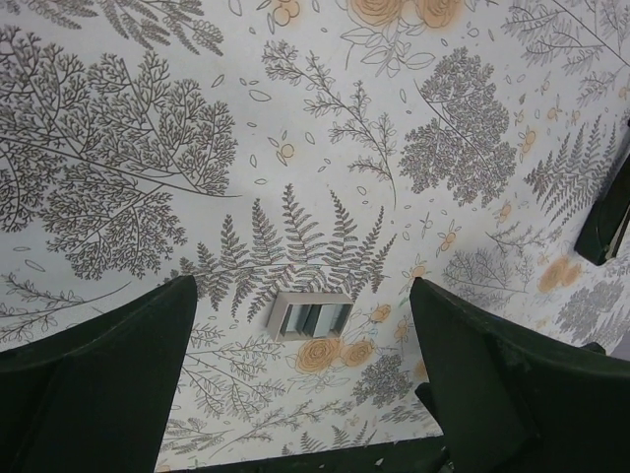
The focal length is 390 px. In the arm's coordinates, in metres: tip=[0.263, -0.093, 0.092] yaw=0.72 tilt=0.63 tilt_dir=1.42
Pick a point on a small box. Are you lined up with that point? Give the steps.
Small box: pixel (302, 315)
Where the gripper would land if lowered straight down: (236, 215)
Offset right in the image ≈ 0.036 m
Offset up in the image ≈ -0.076 m
Image right, in the arm's axes = (cos(yaw), sin(yaw)) = (cos(0.72), sin(0.72)) = (0.752, 0.659)
Image up, in the arm's axes = (-sin(yaw), cos(yaw)) = (-0.659, 0.752)
Move = offset right × image right + offset up × image up = 0.036 × (0.752, 0.659) + (-0.076) × (-0.659, 0.752) = (0.077, -0.033) m
Target = tip + move = (0.263, -0.093) + (0.077, -0.033) = (0.340, -0.126) m
Length of the move = √(0.077² + (-0.033)²) = 0.084 m
Lined up (within 0.02 m)? 0.084 ≥ 0.02, so no
